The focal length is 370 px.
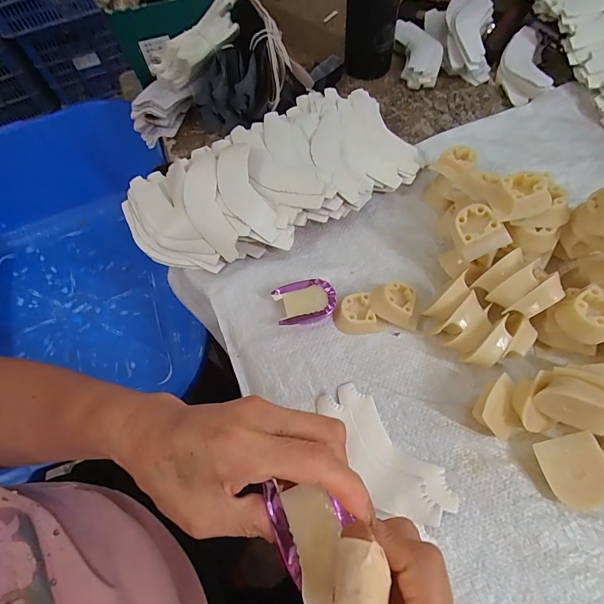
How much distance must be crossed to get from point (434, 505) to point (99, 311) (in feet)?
2.007

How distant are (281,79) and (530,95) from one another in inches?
12.18

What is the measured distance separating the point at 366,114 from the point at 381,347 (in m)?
0.264

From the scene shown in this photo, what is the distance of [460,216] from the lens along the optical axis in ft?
1.030

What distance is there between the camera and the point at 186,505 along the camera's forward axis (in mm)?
182

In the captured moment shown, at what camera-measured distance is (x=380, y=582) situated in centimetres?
15.4

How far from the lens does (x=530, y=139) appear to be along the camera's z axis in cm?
43.9

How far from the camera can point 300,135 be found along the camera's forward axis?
1.287 feet

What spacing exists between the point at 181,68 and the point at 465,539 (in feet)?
1.817

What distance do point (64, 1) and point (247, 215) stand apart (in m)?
1.554

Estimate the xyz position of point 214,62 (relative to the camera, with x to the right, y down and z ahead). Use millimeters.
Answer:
(-105, -286, 445)

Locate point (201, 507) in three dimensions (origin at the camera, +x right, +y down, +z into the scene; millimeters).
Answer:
(-49, 101, 182)

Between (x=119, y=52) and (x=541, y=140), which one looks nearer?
(x=541, y=140)

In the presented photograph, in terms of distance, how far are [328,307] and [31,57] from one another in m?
1.785

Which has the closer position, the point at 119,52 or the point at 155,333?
the point at 155,333

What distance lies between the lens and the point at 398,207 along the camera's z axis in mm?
408

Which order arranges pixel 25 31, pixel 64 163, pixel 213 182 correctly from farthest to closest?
pixel 25 31
pixel 64 163
pixel 213 182

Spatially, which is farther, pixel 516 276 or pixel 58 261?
pixel 58 261

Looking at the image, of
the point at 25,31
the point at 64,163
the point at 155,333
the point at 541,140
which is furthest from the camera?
the point at 25,31

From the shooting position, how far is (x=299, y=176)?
1.215ft

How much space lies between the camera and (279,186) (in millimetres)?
366

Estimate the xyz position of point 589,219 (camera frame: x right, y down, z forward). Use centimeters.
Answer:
(23.0, -6.6, 29.7)

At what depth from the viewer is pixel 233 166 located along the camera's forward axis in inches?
14.35
